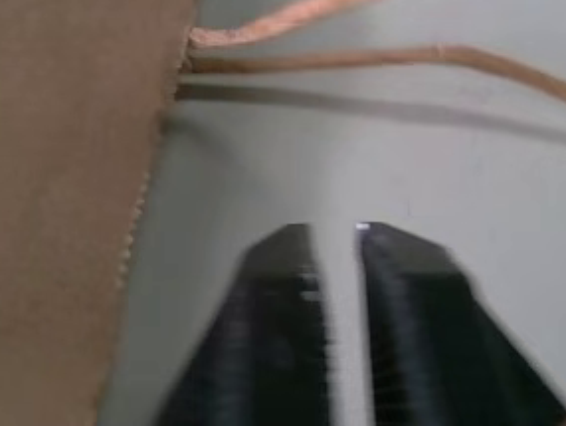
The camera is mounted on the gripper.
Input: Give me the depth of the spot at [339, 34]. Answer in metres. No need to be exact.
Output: Around 0.14m.
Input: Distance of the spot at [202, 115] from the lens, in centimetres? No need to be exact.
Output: Around 14cm.
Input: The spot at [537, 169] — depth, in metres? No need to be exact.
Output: Around 0.13m.
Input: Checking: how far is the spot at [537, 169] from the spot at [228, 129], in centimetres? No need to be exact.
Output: Around 5cm.
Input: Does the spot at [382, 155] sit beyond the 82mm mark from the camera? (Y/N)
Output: Y.
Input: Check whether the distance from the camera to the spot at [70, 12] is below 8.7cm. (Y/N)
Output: N.
